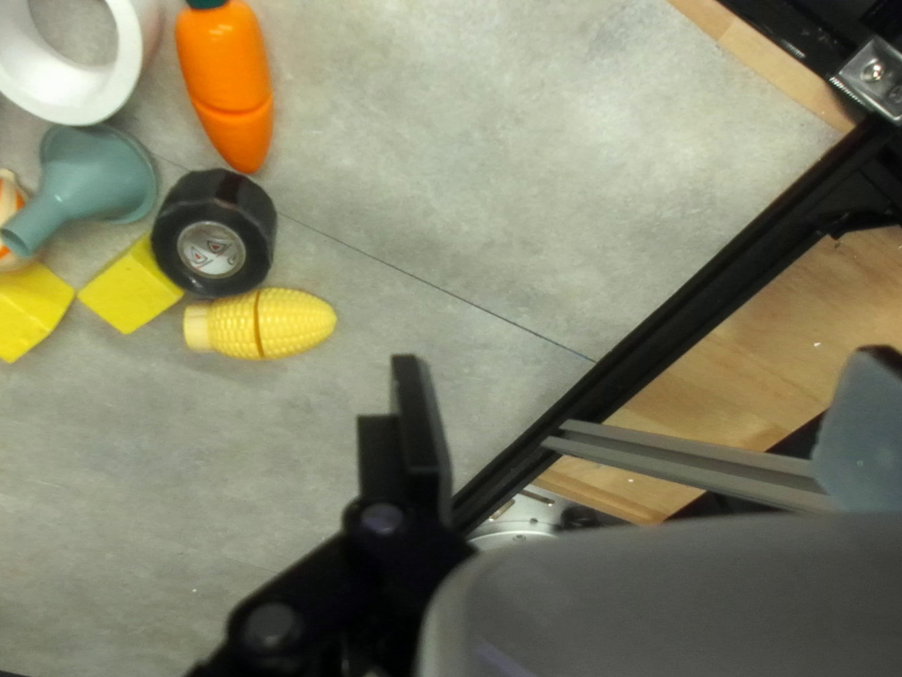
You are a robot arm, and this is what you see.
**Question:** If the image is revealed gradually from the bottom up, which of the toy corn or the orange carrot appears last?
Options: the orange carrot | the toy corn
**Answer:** the orange carrot

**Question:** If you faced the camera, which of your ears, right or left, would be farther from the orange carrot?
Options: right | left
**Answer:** left

